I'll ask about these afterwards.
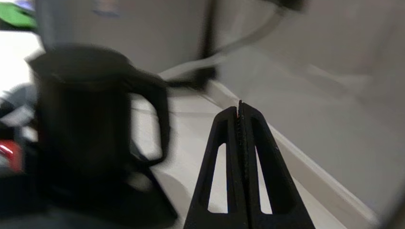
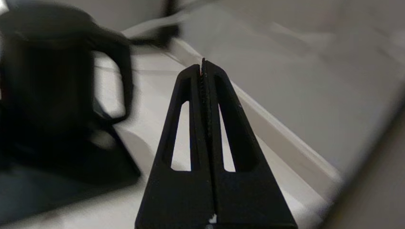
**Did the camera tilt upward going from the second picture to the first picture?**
Yes

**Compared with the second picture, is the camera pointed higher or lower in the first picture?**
Higher

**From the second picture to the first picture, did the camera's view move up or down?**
Up

